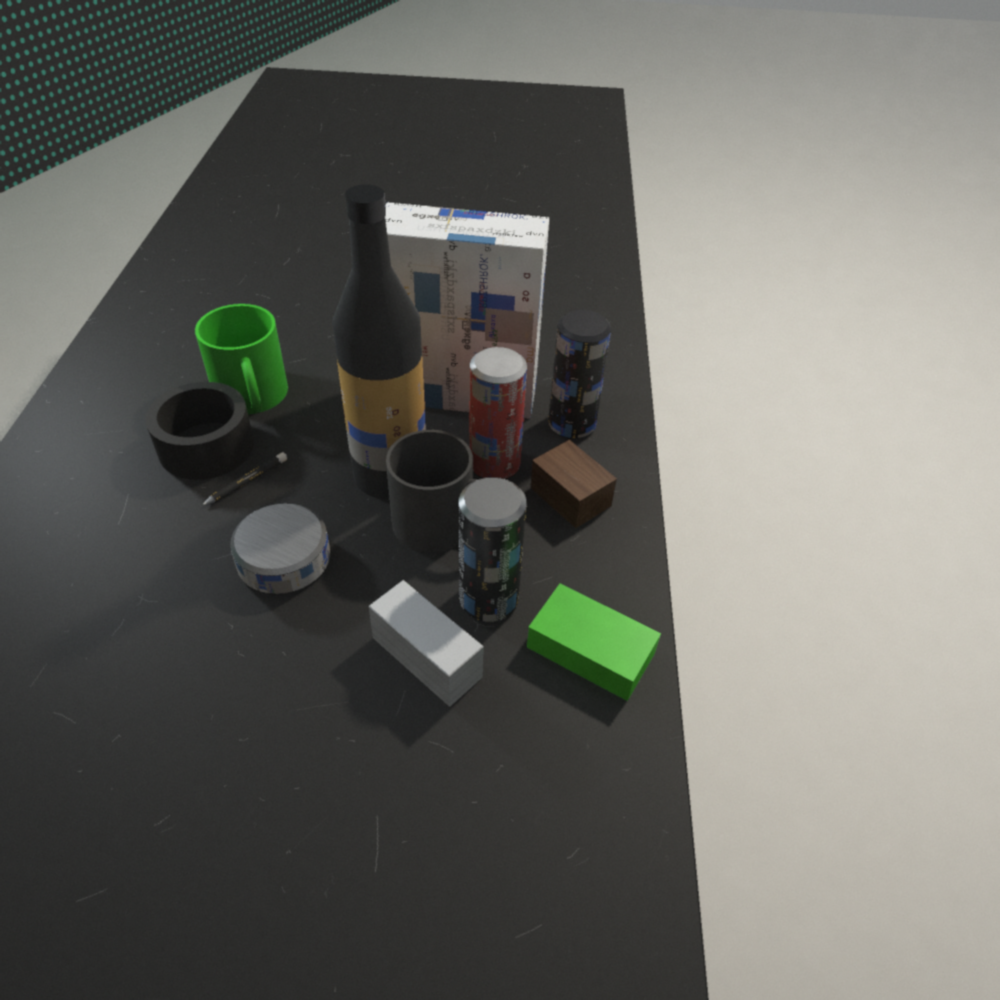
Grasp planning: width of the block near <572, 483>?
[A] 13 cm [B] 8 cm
[B] 8 cm
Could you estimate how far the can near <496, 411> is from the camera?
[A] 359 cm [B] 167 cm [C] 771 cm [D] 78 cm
[D] 78 cm
